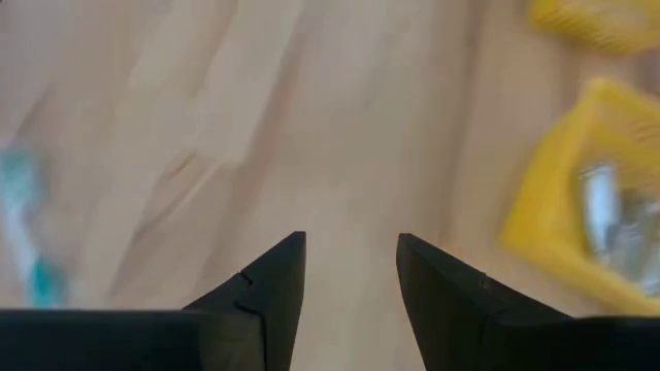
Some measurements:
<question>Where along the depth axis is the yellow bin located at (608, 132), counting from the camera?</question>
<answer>about 0.220 m</answer>
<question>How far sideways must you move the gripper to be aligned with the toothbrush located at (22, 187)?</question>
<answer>left by 0.192 m</answer>
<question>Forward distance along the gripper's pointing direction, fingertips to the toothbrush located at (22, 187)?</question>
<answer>about 0.089 m</answer>
